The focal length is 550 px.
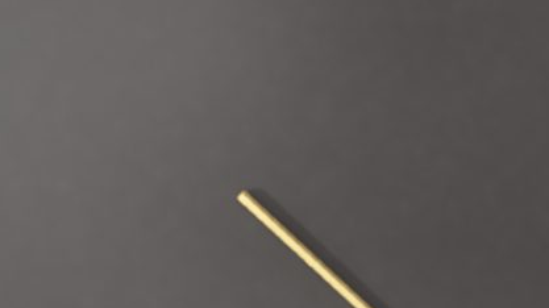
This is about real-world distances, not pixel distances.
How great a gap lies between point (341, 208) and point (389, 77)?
0.046 meters

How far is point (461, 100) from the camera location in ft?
0.585

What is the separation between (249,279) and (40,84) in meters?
0.095

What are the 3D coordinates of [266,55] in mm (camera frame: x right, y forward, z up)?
(-3, 171, 30)

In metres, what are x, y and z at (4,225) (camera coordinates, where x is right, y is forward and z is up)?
(-0.092, 0.182, -0.024)

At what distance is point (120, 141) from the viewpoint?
6.93 inches

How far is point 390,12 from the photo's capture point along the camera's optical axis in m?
0.170

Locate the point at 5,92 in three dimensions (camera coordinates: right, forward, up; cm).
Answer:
(-8.4, 17.0, 1.9)

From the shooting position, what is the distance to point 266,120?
0.177m

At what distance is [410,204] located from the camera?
18.7 centimetres

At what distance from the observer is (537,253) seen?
0.639ft

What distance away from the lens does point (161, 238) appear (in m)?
0.186

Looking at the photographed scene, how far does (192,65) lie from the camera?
0.560 ft

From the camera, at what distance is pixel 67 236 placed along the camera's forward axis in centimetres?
18.4
